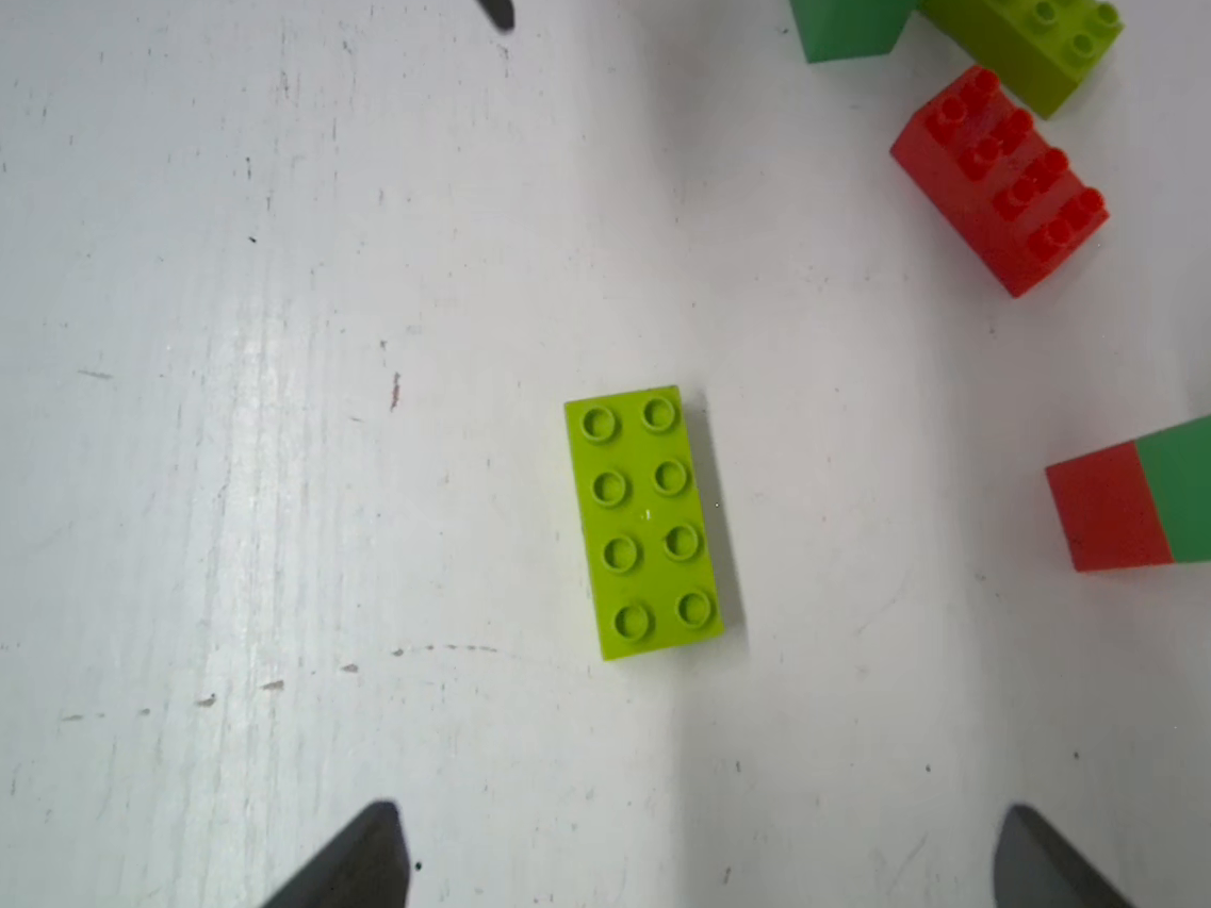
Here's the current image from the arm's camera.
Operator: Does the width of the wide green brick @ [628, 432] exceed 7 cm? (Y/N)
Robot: N
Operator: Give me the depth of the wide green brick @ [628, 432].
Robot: That's 19.2 cm.
